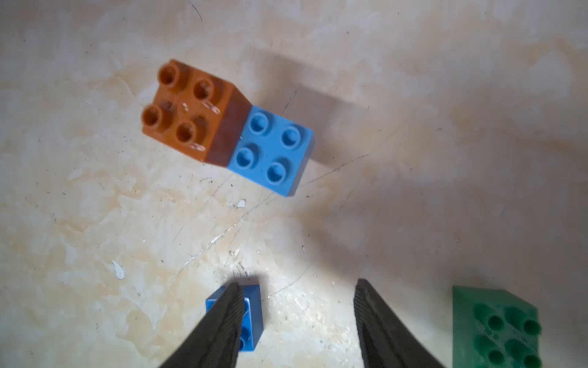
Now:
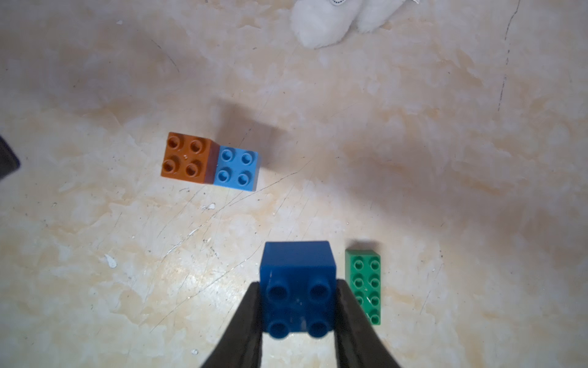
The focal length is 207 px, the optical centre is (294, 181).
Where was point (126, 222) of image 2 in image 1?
[136, 221]
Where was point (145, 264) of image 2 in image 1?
[156, 278]
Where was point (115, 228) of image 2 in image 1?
[124, 228]
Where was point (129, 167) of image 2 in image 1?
[141, 150]
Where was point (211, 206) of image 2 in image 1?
[241, 204]
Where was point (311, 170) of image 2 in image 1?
[393, 150]
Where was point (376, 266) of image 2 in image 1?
[533, 328]
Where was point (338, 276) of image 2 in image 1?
[441, 328]
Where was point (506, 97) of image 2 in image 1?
out of view
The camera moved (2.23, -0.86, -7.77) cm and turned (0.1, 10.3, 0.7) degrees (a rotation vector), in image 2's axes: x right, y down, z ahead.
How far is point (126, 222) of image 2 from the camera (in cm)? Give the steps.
In image 1: (136, 221)
Lens distortion: small
Corrected for the turn = (136, 221) rotated by (-0.1, -10.3, -0.7) degrees = (67, 231)
Disparity in x = 67 - 126 = -59 px
Pixels from centre = 67 - 294 = -227 px
Depth = (focal length * move right - pixels from centre * move ahead) / disparity = (207 * 2.23 - (-227) * (-7.77)) / (-59) = (461.61 - 1763.79) / (-59) = -1302.18 / (-59) = 22.1 cm
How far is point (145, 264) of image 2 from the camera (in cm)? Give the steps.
In image 1: (156, 278)
Lens distortion: small, but non-square pixels can throw off triangulation
Depth by eye ~ 22.0 cm
